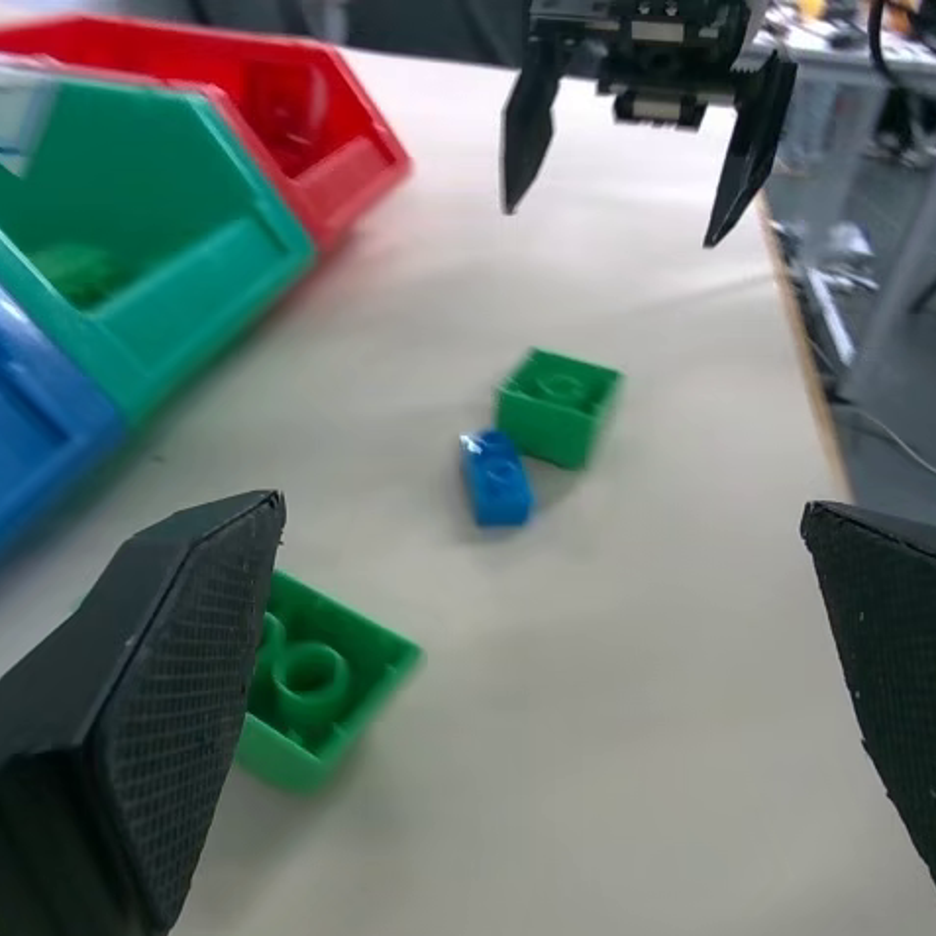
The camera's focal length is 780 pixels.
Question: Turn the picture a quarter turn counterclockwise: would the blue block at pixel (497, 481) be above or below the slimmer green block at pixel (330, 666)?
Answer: above

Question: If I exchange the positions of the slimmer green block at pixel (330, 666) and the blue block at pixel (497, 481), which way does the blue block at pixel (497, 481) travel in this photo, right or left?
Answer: left

